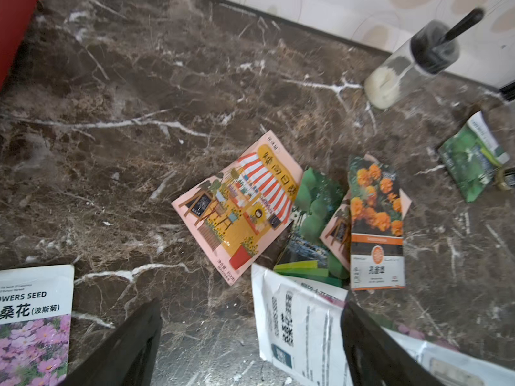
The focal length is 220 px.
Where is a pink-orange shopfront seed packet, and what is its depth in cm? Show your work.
Position in the image: (234, 211)
Edges: (199, 244), (302, 169)
Apparent size = √((302 - 199)² + (244 - 169)²) = 127 px
Physical size ≈ 17.1 cm
Distance = focal length × physical size / apparent size = 220 × 17.1 / 127 = 29.6 cm
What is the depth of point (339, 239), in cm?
29.6
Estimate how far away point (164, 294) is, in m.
0.234
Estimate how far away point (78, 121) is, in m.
0.245
